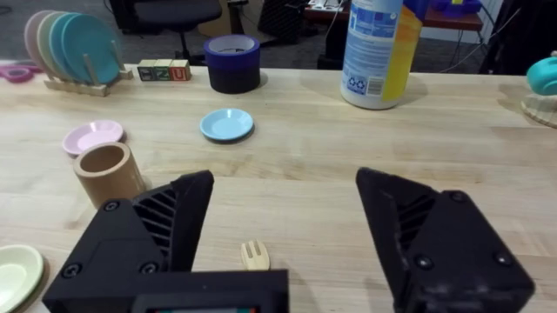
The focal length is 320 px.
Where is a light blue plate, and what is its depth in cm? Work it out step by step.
Position in the image: (227, 124)
Edge pixels: (200, 124), (253, 124)
Size in the image = 253 − 200 = 53 px
Actual size ≈ 7.9 cm
Distance = focal length × actual size ÷ size in the image = 320 × 7.9 ÷ 53 = 47.7 cm
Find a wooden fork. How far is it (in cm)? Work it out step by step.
Position in the image: (256, 261)
Edge pixels: (241, 254), (267, 254)
Size in the image = 267 − 241 = 26 px
Actual size ≈ 2.6 cm
Distance = focal length × actual size ÷ size in the image = 320 × 2.6 ÷ 26 = 32.0 cm
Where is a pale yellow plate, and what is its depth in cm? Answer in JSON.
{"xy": [22, 263], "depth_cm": 30.6}
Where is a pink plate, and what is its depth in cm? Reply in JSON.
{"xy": [103, 130], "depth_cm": 47.3}
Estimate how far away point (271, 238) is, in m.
0.334
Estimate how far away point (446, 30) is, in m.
2.826
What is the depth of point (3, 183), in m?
0.396
